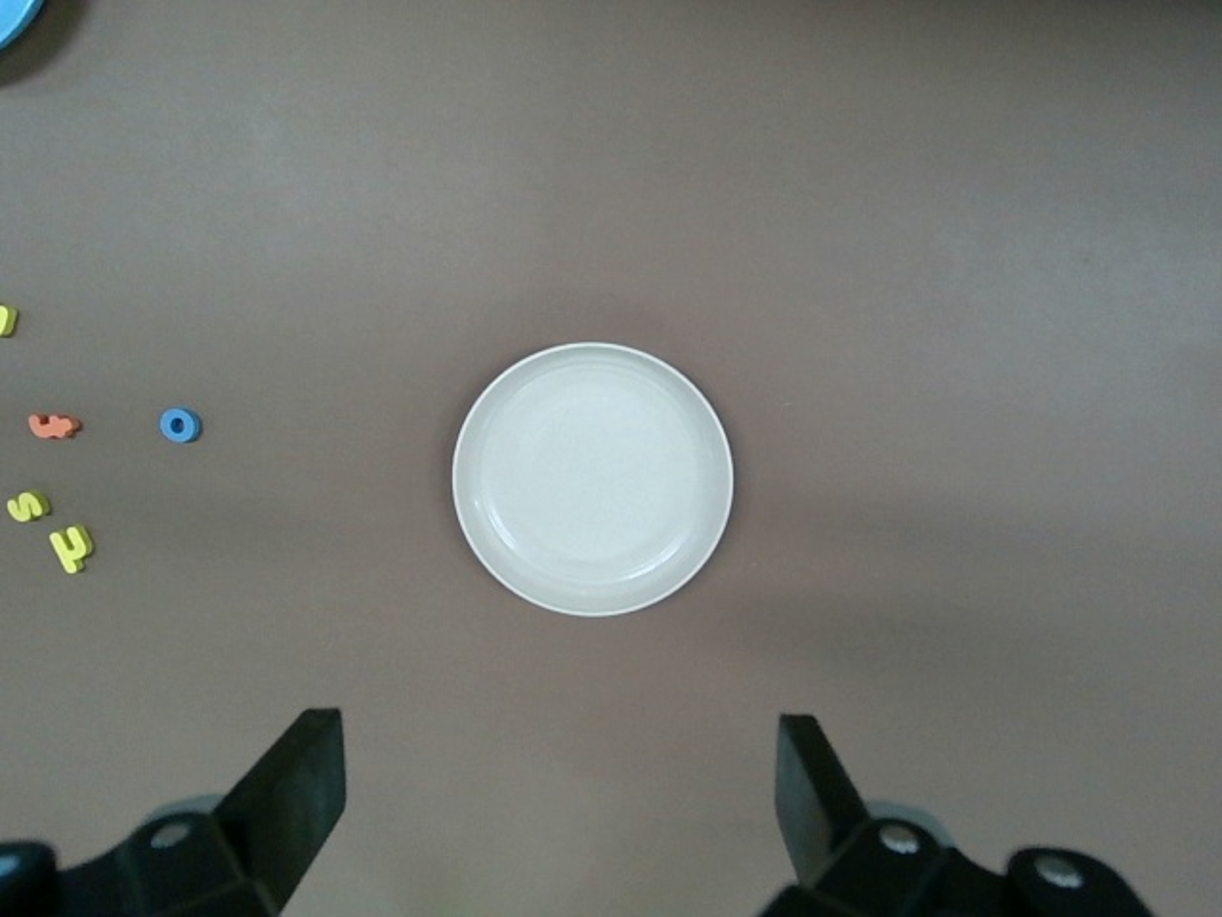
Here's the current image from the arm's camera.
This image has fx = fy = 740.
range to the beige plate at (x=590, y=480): 21.4 inches
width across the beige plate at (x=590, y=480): 7.9 inches
